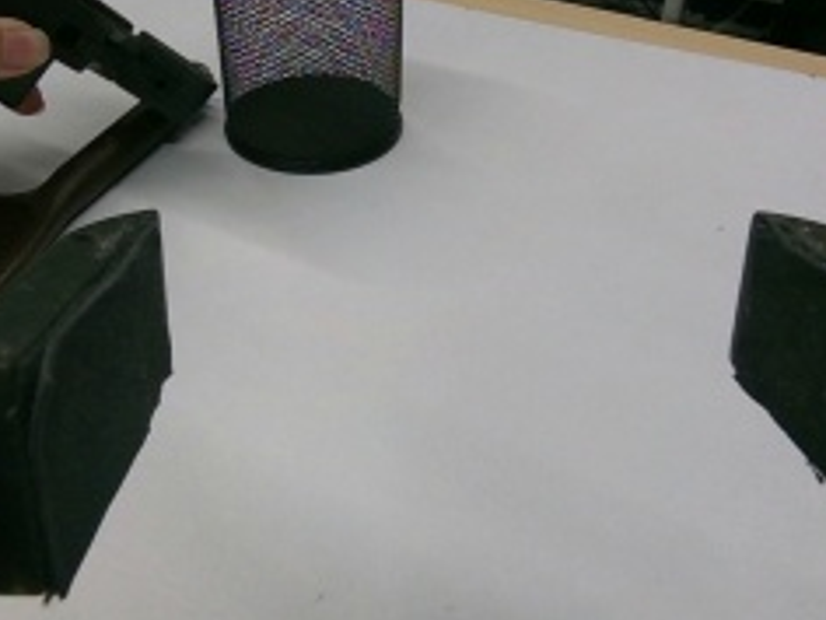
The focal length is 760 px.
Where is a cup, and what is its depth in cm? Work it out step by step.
Position in the image: (313, 26)
Edge pixels: (218, 31), (400, 31)
Span in pixels = 400 - 218 = 182 px
Physical span ~ 7.3 cm
Depth = focal length * physical span / span in pixels = 760 * 7.3 / 182 = 30.5 cm
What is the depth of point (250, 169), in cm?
33.2
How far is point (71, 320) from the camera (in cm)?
7.0
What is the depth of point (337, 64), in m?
0.302
